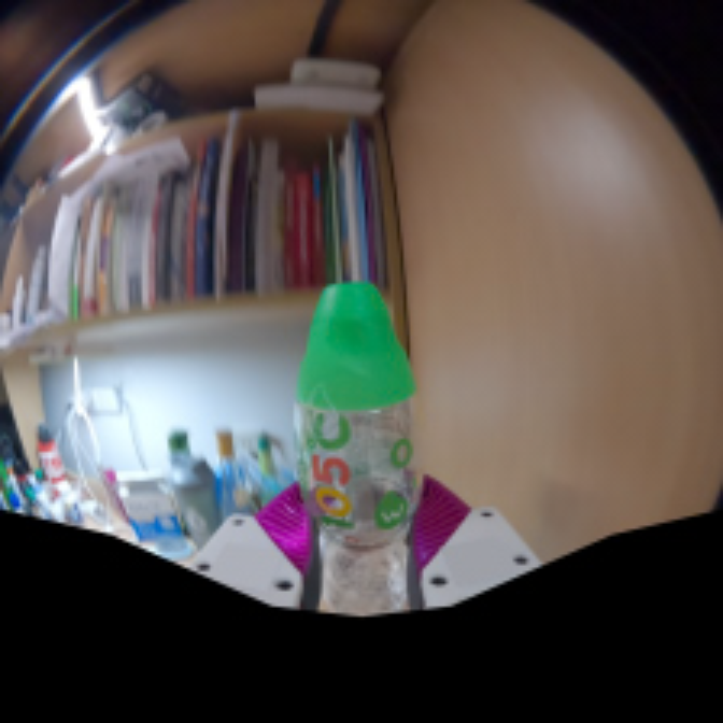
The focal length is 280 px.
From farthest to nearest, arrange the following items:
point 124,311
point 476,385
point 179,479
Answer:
point 179,479 > point 124,311 > point 476,385

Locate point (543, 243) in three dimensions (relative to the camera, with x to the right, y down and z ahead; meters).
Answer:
(0.128, -0.082, 0.156)

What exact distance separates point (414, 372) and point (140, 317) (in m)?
0.384

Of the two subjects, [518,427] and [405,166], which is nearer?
[518,427]

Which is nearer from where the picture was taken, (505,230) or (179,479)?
(505,230)

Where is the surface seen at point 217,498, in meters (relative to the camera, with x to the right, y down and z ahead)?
(-0.253, 0.244, 0.405)

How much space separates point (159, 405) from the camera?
60.5cm

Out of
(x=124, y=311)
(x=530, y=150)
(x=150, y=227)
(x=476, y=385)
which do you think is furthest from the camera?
(x=150, y=227)

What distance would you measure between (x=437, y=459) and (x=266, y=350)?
0.538m

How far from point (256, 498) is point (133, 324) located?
0.358 meters

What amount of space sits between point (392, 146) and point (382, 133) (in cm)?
4.5

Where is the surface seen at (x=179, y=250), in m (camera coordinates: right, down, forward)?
(-0.273, -0.165, 0.332)

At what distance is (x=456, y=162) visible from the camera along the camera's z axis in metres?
0.230

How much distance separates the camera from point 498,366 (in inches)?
8.57

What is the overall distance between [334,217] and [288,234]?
0.073m

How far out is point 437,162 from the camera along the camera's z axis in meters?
0.262

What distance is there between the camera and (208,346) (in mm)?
659

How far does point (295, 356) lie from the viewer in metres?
0.731

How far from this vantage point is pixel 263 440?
0.461m

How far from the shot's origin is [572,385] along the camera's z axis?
0.145m

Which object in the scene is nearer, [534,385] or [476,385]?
[534,385]

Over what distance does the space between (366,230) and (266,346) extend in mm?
451

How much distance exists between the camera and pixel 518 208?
6.72 inches
